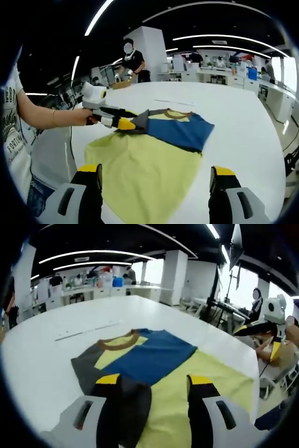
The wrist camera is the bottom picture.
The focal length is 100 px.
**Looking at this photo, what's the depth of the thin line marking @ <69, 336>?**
approximately 26.5 centimeters

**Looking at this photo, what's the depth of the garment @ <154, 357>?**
approximately 24.2 centimeters

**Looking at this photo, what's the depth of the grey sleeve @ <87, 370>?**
approximately 17.3 centimeters

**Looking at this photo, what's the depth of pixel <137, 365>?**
approximately 21.2 centimeters

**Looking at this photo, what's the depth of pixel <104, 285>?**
approximately 186.9 centimeters

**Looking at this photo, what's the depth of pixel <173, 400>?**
approximately 14.8 centimeters

